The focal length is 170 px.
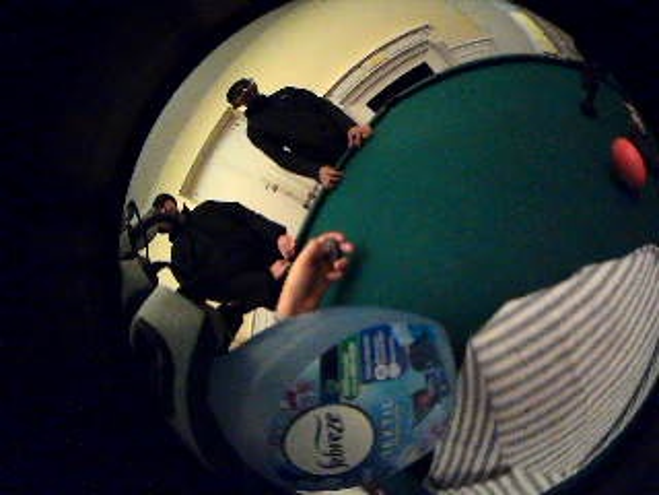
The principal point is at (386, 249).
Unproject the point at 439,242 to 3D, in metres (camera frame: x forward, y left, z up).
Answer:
(0.201, -0.066, 0.009)

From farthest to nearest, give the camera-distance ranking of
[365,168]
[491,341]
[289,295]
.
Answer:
[365,168] > [289,295] > [491,341]

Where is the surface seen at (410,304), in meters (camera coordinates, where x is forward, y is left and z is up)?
(0.194, -0.029, -0.065)

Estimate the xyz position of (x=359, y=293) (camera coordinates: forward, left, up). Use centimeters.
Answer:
(26.9, 4.4, -7.3)

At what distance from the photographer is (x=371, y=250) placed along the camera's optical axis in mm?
292

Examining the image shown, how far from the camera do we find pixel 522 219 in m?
0.136

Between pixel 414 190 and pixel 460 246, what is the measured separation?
14.1cm

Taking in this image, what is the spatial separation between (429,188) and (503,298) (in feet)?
0.640

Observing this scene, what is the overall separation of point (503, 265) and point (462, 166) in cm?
16.9

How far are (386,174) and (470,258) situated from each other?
0.973 feet

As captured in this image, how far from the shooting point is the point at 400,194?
299 millimetres

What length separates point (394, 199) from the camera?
30.8cm

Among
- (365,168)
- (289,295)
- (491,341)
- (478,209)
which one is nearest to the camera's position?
(491,341)

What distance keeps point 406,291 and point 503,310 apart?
0.393ft

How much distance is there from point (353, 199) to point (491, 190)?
0.355 metres

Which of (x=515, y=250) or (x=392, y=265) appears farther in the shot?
(x=392, y=265)

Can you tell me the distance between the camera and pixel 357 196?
43.2 centimetres

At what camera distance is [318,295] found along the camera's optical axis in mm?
283

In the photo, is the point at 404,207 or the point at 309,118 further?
the point at 309,118

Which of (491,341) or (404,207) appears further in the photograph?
(404,207)

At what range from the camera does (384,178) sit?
0.373m

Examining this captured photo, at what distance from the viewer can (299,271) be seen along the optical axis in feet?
0.877

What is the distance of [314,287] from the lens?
0.285 metres
